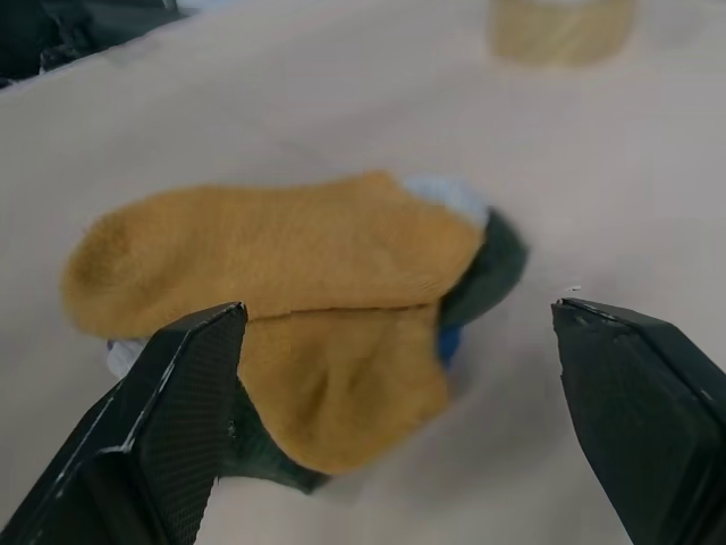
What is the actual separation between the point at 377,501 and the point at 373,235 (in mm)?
91

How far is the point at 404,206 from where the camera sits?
0.588 feet

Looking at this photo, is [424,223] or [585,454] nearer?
[585,454]

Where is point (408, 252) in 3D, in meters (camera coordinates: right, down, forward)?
(0.019, -0.007, 0.162)

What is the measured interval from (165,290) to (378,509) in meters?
0.11

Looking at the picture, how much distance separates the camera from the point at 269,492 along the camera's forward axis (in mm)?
144

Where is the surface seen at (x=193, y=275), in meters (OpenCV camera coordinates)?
(-0.062, 0.001, 0.169)

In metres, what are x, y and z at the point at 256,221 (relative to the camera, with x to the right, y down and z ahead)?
(-0.041, -0.021, 0.182)

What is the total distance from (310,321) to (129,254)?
81 mm

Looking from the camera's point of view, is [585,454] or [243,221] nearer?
[585,454]

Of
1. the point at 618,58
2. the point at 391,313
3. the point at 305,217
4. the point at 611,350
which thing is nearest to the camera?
the point at 611,350

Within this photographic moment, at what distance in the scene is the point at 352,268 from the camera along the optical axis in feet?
0.52

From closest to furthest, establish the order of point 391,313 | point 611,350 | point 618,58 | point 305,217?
point 611,350
point 391,313
point 305,217
point 618,58

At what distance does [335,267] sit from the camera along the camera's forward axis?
0.16 meters

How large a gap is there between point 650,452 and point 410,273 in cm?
9.6

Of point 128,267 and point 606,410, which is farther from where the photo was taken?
point 128,267

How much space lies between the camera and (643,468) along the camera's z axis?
0.07m

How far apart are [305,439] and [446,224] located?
0.300 feet

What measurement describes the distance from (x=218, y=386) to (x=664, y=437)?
0.07 m

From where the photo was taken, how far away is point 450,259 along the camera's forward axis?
15.4 centimetres

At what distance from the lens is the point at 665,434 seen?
2.48 inches

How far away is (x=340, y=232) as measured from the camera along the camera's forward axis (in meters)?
0.17

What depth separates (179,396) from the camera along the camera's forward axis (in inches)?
2.66
